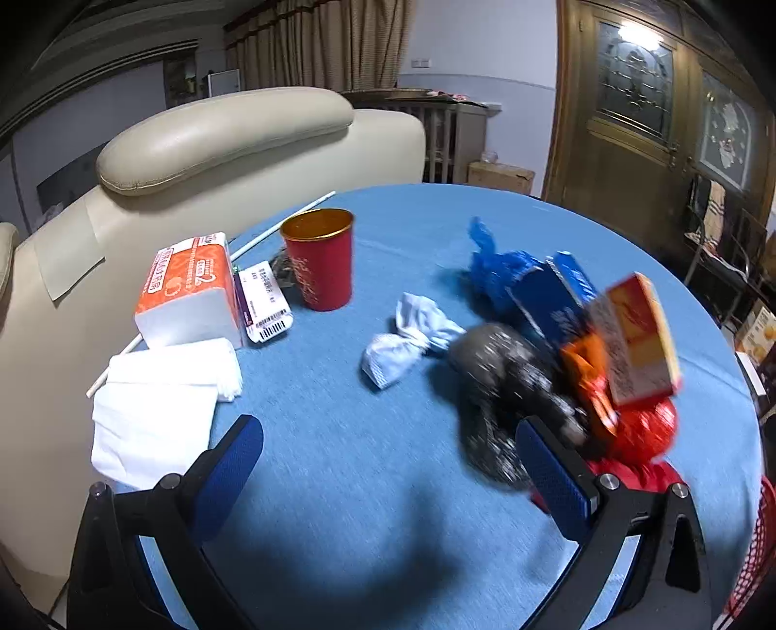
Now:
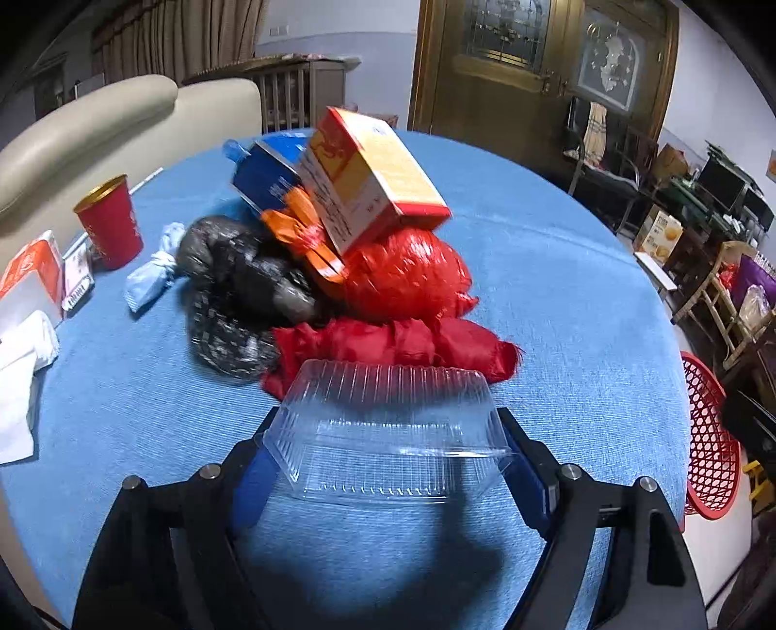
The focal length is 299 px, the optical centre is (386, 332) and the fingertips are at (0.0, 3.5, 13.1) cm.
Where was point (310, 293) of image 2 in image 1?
[586, 430]
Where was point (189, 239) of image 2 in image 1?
[478, 343]
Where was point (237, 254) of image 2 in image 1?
[535, 381]
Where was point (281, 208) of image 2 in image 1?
[567, 341]
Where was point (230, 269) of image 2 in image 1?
[525, 392]
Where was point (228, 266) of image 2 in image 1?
[523, 389]
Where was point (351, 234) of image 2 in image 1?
[633, 394]
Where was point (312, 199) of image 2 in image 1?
[603, 347]
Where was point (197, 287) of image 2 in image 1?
[478, 393]
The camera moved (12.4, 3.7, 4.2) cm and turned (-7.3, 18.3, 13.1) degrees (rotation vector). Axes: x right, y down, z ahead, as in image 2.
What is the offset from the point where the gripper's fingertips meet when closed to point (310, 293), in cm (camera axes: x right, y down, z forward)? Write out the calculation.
In image 1: (586, 430)
Lens distortion: too large to triangulate
Depth ≈ 15.5 cm
Right of the camera ≈ -4.1 cm
Down from the camera ≈ -2.1 cm
Offset = (right, down, depth) - fingertips = (-4.1, -2.1, 15.5) - (0.0, 3.5, 13.1) = (-4.1, -5.6, 2.4) cm
Between the fingers? no
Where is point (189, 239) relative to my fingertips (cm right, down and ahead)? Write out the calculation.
In image 1: (478, 343)
Lens distortion: too large to triangulate
Depth ≈ 15.2 cm
Right of the camera ≈ -12.4 cm
Down from the camera ≈ -5.9 cm
Offset = (right, down, depth) - fingertips = (-12.4, -5.9, 15.2) - (0.0, 3.5, 13.1) = (-12.4, -9.4, 2.1) cm
Between the fingers? no
